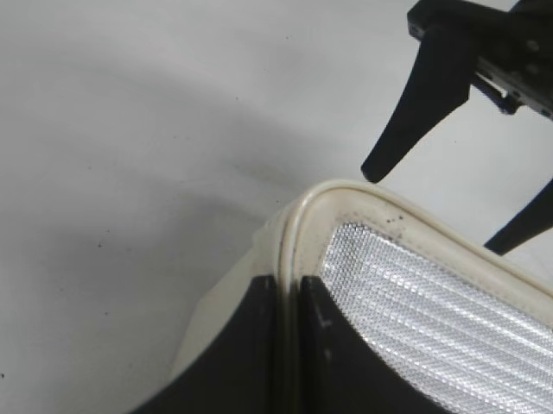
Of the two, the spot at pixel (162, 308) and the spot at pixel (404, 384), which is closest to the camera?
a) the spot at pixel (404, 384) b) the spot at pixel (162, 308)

a

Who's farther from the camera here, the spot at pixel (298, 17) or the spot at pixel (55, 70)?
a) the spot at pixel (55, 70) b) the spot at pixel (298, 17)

b

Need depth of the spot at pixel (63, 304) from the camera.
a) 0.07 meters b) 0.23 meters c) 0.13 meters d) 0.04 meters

b

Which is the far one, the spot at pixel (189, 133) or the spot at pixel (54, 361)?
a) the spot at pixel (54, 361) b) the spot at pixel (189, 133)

b

